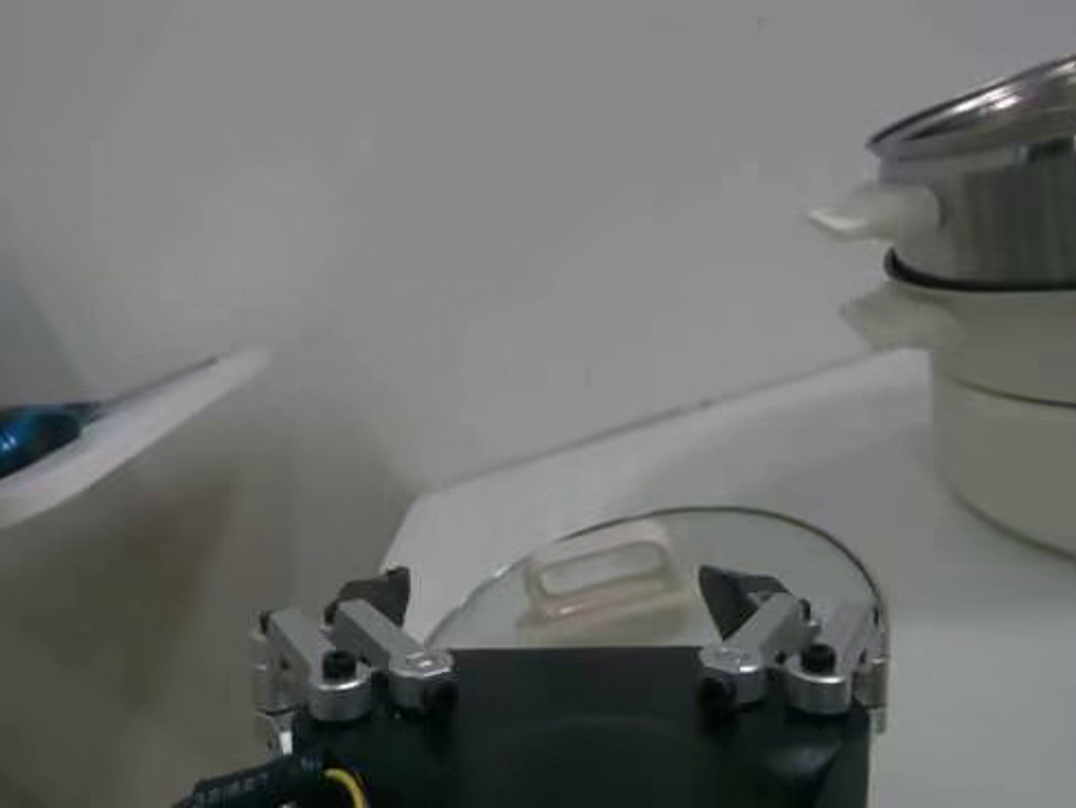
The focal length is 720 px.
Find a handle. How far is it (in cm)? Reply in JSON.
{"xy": [886, 211], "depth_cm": 35.3}
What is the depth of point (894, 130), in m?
0.437
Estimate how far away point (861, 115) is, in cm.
63.8
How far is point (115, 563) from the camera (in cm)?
86.3
